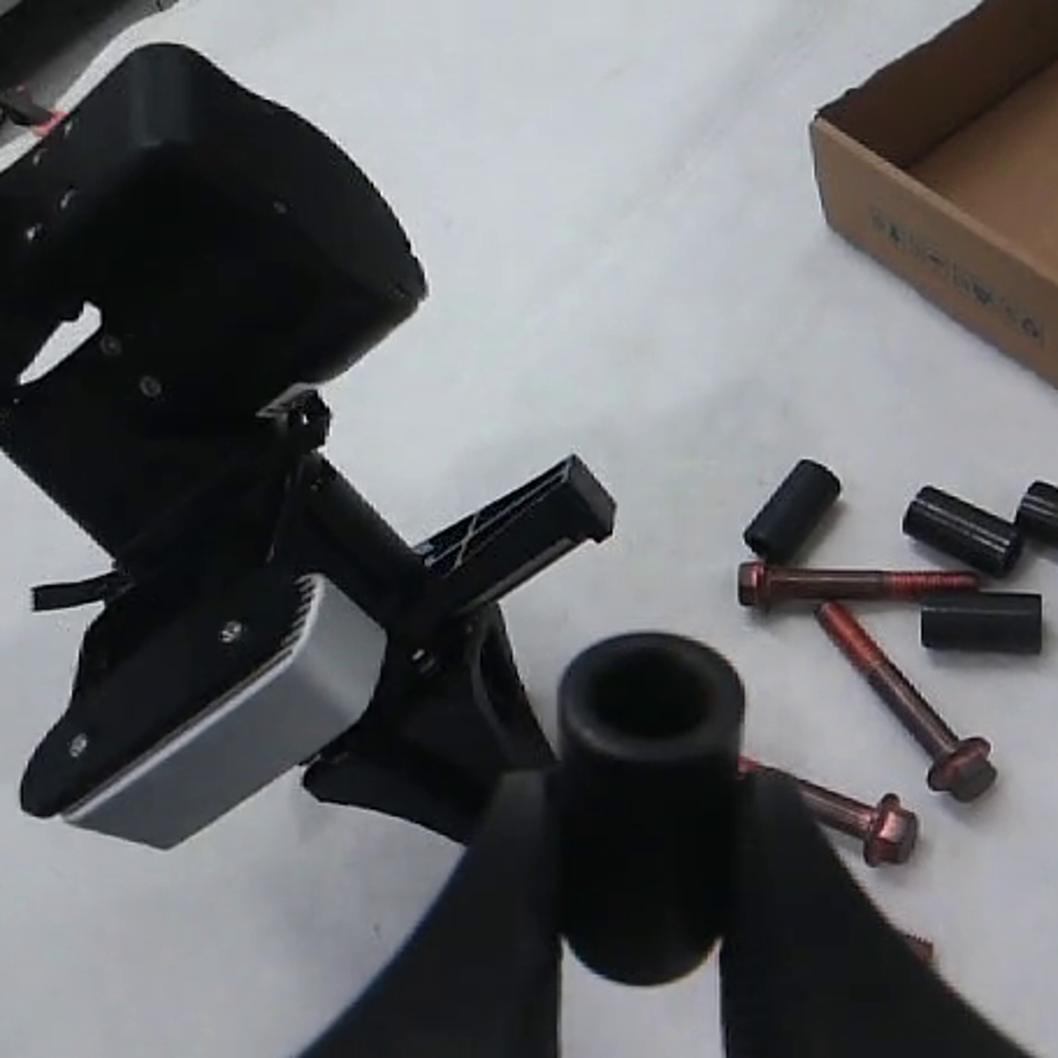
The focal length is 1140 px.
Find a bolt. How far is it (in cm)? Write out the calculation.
Position in the image: (769, 585)
Opposite edges: (738, 585), (980, 585)
Size in pixels = 980 − 738 = 242 px
Physical size ≈ 7.5 cm
Distance from the camera = focal length × physical size ÷ size in pixels = 1140 × 7.5 ÷ 242 = 35.3 cm
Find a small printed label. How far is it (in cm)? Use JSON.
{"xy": [892, 230], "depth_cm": 41.4}
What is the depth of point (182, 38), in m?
0.69
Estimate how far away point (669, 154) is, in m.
0.52
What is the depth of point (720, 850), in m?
0.11
